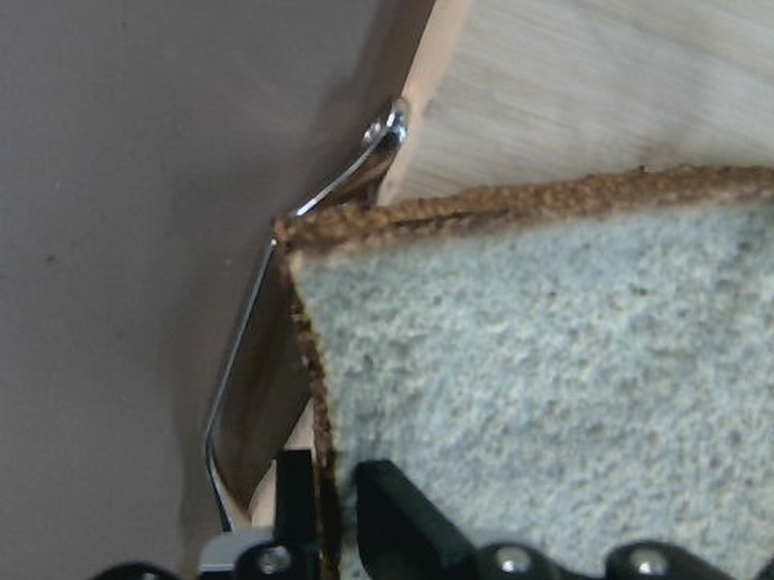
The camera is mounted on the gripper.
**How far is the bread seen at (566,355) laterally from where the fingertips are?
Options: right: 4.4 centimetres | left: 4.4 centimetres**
right: 4.4 centimetres

